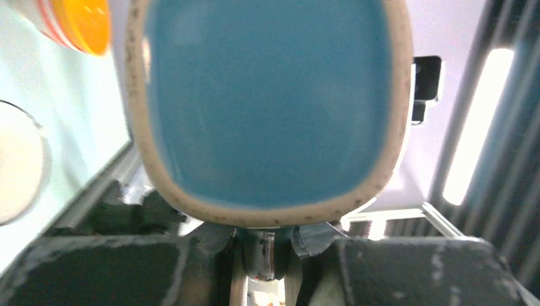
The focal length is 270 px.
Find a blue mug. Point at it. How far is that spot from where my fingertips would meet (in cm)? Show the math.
Where the fingertips would meet: at (267, 186), depth: about 14.9 cm
Blue mug: at (269, 80), depth: about 7.5 cm
Ahead = object depth - fingertip depth = 7.5 - 14.9 = -7.4 cm
Right of the fingertips: about 0.2 cm
Down from the fingertips: about -3.8 cm
Distance = sqrt(ahead^2 + right^2 + down^2) = sqrt((-7.4)^2 + 0.2^2 + (-3.8)^2) = 8.3 cm
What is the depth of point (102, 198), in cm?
48.6
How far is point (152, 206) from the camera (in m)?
0.465
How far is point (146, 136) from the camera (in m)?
0.076
